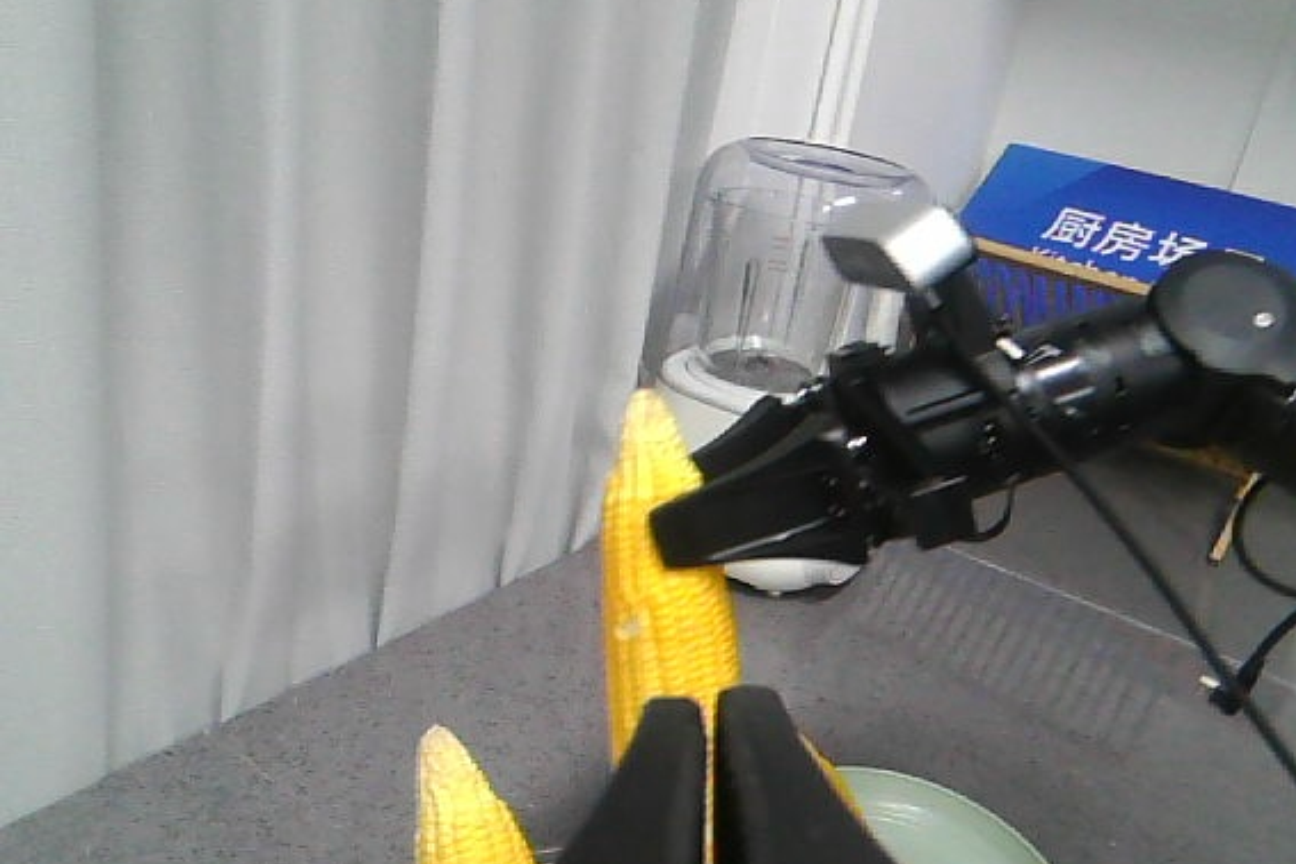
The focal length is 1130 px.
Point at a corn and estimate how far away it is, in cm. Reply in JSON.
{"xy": [474, 853], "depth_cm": 41.6}
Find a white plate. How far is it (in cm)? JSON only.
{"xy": [968, 858], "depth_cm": 70.7}
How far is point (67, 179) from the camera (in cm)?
50.3
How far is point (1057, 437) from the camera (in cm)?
40.6
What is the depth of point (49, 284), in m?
0.514
